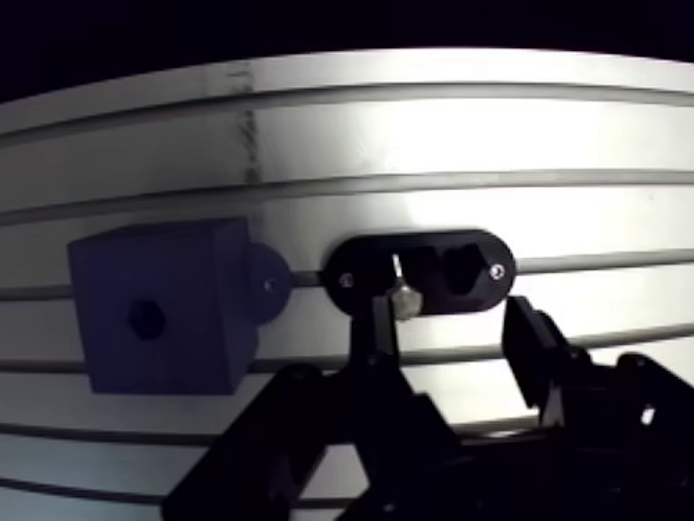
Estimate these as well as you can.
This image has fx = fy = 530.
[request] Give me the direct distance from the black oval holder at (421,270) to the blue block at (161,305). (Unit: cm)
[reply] 13.3 cm
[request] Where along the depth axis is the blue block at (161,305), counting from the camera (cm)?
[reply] 22.5 cm
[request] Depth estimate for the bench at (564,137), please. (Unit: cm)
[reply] 27.7 cm
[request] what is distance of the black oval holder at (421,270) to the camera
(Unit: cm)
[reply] 27.8 cm
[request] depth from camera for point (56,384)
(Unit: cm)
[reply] 30.9 cm
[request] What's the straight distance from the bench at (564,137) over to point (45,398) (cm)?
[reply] 36.8 cm
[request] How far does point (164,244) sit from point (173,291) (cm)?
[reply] 2.1 cm
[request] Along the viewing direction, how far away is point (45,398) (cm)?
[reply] 31.1 cm
